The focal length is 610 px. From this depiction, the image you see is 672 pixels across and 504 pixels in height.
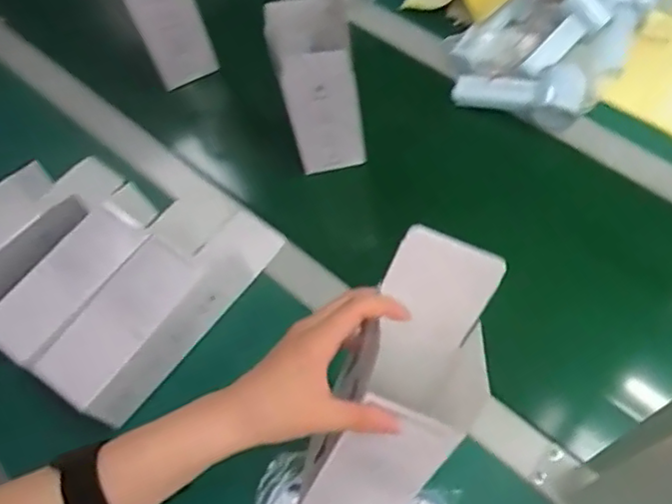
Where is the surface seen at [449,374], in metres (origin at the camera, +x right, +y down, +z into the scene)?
(0.084, 0.089, 0.448)

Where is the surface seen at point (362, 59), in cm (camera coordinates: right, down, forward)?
(3.5, -24.5, 76.6)

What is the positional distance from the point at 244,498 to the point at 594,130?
557mm

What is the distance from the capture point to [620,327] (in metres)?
0.879

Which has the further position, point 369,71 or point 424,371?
point 369,71

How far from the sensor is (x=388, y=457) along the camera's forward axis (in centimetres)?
42.9

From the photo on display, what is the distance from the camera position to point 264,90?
1.060 m

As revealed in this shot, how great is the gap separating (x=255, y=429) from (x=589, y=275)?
65.9 centimetres

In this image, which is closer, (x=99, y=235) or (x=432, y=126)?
(x=99, y=235)

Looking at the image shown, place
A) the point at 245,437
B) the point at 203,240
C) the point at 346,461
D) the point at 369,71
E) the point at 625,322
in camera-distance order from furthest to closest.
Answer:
the point at 625,322, the point at 369,71, the point at 203,240, the point at 346,461, the point at 245,437

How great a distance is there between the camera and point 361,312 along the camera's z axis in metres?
0.390

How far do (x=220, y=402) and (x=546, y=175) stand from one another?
0.617 m

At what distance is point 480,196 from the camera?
906 mm

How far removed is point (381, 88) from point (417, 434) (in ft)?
1.723

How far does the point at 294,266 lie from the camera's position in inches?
27.50

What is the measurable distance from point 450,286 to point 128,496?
234mm

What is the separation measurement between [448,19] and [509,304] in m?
0.442

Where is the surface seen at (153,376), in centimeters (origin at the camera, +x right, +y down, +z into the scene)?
(-16.9, 11.6, 61.0)

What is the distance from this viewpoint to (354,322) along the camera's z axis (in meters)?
0.391

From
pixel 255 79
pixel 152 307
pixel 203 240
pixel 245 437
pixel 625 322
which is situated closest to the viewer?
pixel 245 437

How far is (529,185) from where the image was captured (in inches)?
34.29

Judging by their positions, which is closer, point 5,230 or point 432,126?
point 5,230

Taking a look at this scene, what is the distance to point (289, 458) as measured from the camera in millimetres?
578
